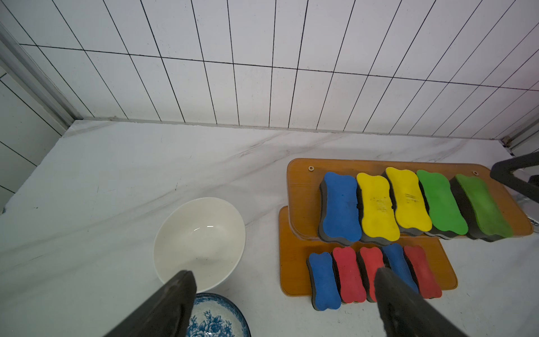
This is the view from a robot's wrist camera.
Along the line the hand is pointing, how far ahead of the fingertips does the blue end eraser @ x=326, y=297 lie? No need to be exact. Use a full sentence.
The axial distance from the jaws to the blue end eraser @ x=326, y=297 is 9 centimeters.
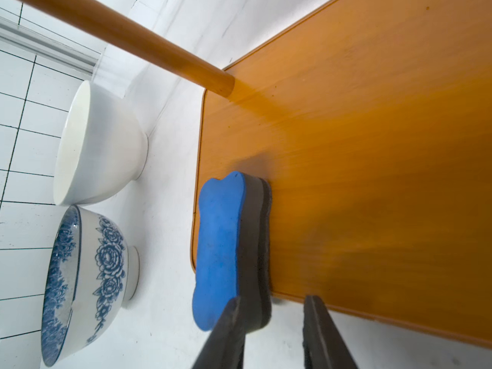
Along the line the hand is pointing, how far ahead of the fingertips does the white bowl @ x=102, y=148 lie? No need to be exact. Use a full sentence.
The axial distance from the jaws to the white bowl @ x=102, y=148 is 15 centimeters.
